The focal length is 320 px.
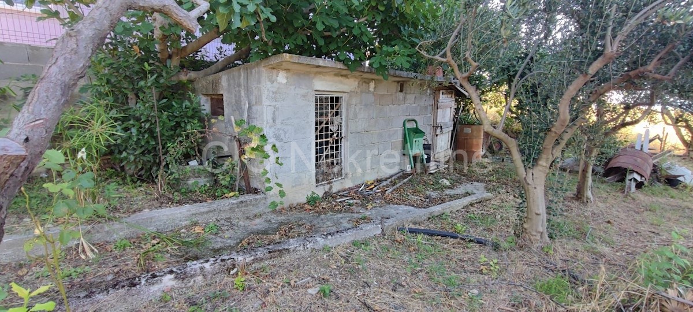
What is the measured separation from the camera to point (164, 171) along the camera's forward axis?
435 centimetres

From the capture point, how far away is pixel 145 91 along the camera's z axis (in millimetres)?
4289

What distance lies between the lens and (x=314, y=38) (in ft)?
14.2

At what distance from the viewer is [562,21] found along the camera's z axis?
10.8ft

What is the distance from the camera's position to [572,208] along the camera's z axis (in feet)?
17.0

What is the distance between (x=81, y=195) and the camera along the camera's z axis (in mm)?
3191

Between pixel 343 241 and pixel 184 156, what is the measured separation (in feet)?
9.03

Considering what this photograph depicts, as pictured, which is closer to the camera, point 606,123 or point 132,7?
point 132,7

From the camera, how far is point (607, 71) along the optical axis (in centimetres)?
330

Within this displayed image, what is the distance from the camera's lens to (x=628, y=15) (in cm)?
281

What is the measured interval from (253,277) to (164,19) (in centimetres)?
339

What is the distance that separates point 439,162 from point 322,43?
15.5 feet

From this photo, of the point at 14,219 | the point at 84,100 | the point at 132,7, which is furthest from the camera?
the point at 84,100

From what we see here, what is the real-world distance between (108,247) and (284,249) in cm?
169

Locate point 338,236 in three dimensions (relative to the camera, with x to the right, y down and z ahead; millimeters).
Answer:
(-94, 901, 3623)

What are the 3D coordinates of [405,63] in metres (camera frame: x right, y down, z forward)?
(0.76, -1.19, 4.15)

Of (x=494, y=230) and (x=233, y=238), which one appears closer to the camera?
(x=233, y=238)

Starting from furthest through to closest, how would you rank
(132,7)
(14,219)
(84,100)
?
1. (84,100)
2. (14,219)
3. (132,7)

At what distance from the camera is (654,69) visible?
311 cm

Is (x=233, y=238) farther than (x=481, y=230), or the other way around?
(x=481, y=230)

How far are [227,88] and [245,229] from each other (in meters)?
2.05

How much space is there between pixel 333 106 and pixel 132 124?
9.34ft

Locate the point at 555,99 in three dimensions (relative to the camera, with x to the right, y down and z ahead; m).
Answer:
(2.17, -0.59, 3.34)
